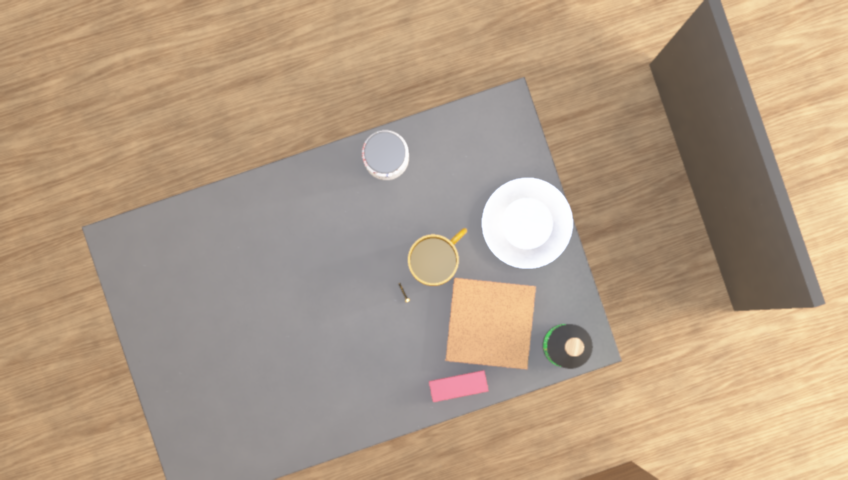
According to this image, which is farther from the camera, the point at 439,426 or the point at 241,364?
the point at 439,426

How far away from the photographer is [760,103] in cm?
490.4

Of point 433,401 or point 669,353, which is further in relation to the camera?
point 669,353

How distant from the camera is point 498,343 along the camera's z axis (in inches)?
159.92

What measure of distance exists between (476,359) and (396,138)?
1.376 ft

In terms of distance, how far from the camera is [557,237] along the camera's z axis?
4083 millimetres

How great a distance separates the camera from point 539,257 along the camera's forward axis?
4080 mm

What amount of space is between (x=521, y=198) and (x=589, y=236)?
0.824 m

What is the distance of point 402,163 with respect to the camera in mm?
3969

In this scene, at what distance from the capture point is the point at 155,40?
4911 mm

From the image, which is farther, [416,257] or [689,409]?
[689,409]

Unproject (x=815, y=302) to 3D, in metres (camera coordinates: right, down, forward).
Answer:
(0.657, 0.105, 3.871)

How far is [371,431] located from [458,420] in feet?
2.679

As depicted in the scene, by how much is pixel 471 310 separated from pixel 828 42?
4.165 feet

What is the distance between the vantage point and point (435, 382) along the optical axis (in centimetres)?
405.7

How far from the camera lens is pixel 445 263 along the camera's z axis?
408.8 centimetres

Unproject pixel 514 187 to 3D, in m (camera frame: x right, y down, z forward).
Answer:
(0.160, -0.093, 4.084)
